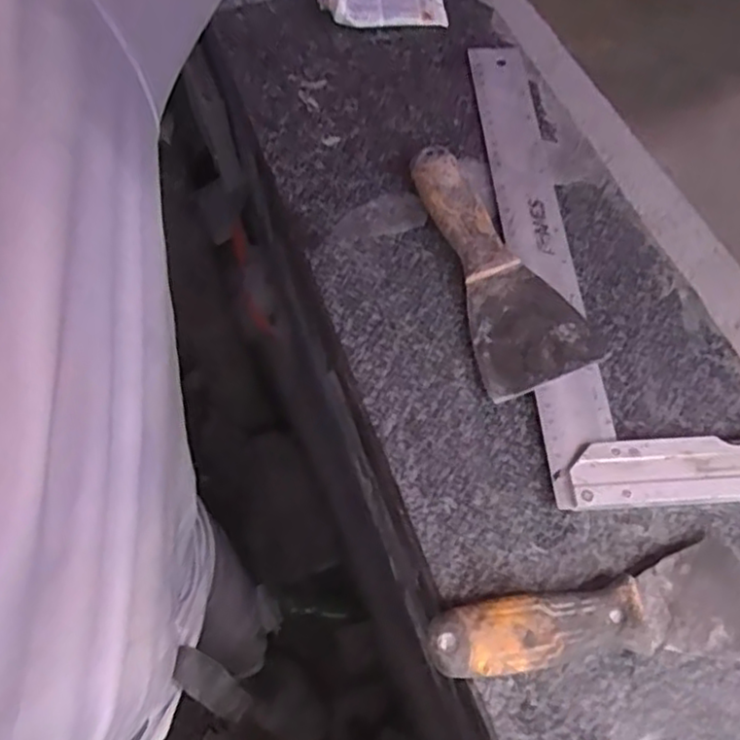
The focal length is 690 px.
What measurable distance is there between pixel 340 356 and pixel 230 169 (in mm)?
346

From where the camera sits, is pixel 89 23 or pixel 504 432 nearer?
pixel 89 23

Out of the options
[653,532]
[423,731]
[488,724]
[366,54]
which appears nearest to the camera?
[488,724]

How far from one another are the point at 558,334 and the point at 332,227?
0.16 metres

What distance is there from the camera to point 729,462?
37.0 cm

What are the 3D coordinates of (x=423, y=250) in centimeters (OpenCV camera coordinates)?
(3.4, -7.7, 44.5)

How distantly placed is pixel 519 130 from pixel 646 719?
1.226 ft

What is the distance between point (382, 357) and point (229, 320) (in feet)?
3.32

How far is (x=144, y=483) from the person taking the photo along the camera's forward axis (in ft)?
1.13

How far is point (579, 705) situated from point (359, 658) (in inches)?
45.69

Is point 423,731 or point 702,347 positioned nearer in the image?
point 702,347

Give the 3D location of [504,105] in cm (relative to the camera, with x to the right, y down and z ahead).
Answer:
(9.7, -19.1, 49.8)

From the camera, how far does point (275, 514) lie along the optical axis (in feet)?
4.90

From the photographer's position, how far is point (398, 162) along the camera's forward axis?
477mm

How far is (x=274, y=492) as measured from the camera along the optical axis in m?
1.49

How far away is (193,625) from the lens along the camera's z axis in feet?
1.78

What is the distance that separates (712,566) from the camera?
34.9cm

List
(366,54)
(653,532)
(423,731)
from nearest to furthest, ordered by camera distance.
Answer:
(653,532) < (366,54) < (423,731)

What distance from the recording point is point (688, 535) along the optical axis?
0.36m

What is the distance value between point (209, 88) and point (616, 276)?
38.8cm

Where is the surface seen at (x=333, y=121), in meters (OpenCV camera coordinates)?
(-0.027, -0.181, 0.497)

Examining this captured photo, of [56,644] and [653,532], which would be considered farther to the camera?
[653,532]

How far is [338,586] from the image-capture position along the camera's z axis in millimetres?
1445
